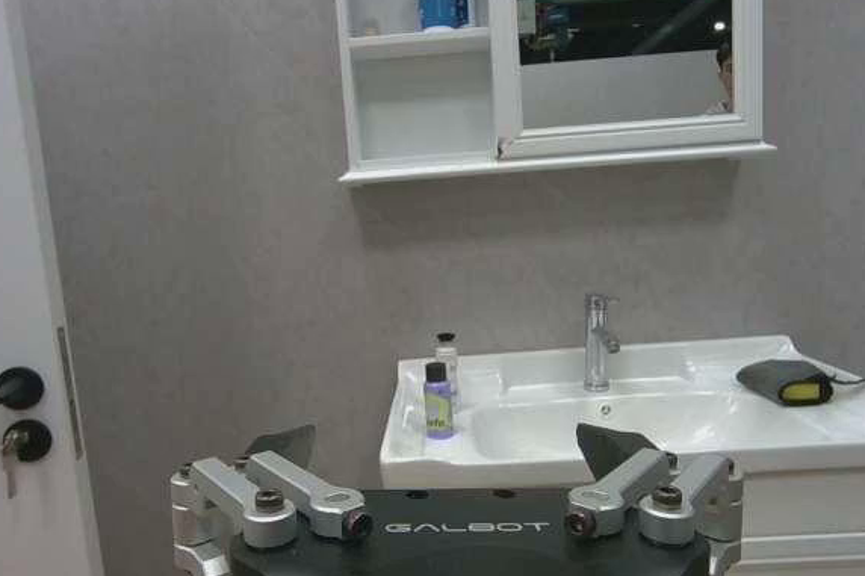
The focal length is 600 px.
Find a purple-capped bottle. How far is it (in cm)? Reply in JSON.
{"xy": [439, 421], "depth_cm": 96.5}
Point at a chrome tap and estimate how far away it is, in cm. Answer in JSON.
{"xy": [601, 339], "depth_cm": 114.5}
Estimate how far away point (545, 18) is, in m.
1.077
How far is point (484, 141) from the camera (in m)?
1.168
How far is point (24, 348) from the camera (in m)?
0.680
